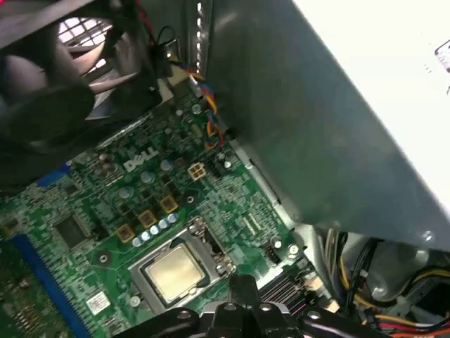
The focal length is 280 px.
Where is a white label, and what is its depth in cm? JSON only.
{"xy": [99, 302], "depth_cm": 19.8}
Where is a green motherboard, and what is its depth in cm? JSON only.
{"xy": [141, 232], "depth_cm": 20.3}
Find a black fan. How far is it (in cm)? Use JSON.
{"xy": [55, 115], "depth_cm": 11.3}
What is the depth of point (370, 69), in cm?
8.2
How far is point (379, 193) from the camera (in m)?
0.102
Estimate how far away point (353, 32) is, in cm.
8.2
